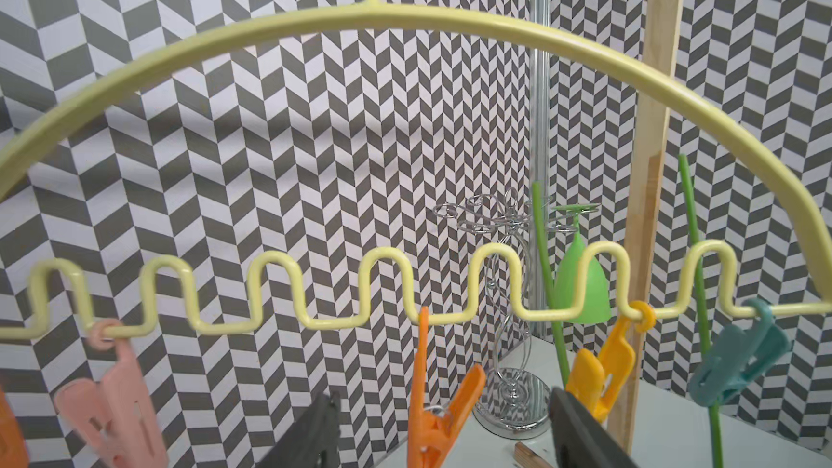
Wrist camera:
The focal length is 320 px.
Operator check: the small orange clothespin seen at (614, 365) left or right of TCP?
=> right
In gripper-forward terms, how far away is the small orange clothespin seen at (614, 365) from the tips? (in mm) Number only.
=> 14
